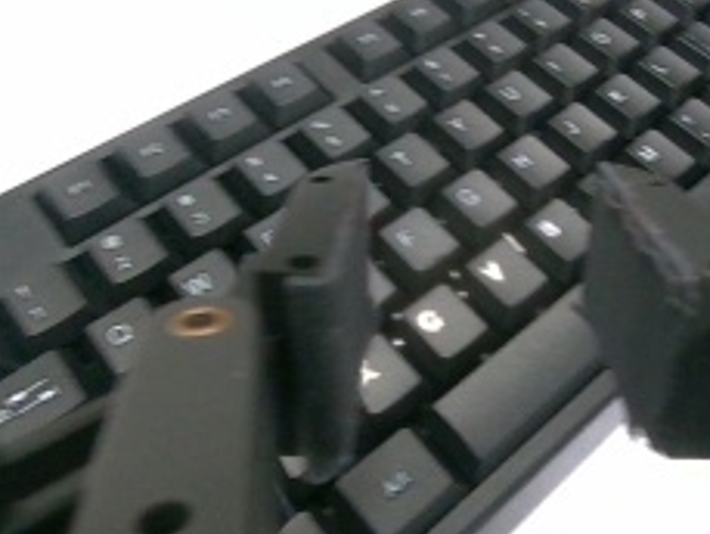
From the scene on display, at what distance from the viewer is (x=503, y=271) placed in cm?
14.8

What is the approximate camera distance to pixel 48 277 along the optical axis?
151 mm

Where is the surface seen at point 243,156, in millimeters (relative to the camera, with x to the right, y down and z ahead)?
(-26, -26, 167)

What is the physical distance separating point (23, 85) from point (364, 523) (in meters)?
0.170

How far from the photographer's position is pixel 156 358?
2.90 inches

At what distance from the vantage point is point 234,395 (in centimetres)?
6.8

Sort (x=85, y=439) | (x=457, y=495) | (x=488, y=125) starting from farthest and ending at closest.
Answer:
(x=488, y=125) > (x=457, y=495) > (x=85, y=439)

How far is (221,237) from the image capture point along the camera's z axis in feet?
0.516

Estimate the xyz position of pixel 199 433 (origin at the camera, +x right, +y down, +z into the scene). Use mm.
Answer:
(-14, 15, 64)

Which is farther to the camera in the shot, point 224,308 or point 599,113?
point 599,113

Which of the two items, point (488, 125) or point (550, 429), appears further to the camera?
point (488, 125)

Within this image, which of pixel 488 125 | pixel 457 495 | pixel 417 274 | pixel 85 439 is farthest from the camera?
pixel 488 125

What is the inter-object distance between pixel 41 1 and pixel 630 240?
8.72 inches

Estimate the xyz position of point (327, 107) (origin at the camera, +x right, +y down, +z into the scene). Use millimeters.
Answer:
(-7, -42, 181)

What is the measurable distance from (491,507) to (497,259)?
0.178ft

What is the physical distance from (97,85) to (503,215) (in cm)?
13.3

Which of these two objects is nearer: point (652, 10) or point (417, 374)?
point (417, 374)

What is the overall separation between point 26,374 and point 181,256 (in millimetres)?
39

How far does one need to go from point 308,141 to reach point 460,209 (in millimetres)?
42

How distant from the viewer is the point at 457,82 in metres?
0.180

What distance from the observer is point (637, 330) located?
0.088 m

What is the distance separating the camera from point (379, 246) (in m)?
0.155

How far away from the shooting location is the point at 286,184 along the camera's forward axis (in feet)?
0.532
